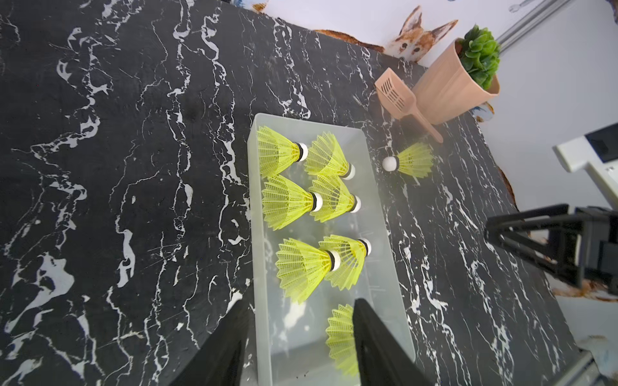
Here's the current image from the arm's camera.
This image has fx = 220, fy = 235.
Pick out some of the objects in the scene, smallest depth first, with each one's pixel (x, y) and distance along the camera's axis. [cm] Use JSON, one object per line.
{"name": "yellow shuttlecock", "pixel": [302, 266], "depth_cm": 23.7}
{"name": "gray plastic tray", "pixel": [292, 349], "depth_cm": 24.8}
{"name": "yellow shuttlecock", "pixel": [284, 201], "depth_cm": 24.9}
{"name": "yellow shuttlecock", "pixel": [340, 341], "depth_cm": 25.6}
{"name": "yellow shuttlecock", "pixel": [276, 153], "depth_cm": 26.4}
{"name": "yellow shuttlecock", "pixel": [352, 253], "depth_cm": 27.6}
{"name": "yellow shuttlecock", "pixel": [337, 200], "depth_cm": 29.4}
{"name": "yellow shuttlecock", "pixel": [325, 156], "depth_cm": 30.8}
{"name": "yellow shuttlecock", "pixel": [416, 160], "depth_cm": 38.5}
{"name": "green succulent plant", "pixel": [479, 55], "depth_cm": 39.1}
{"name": "pink plant pot", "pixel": [445, 91], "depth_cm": 44.0}
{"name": "pink slotted scoop", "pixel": [393, 94], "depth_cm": 49.6}

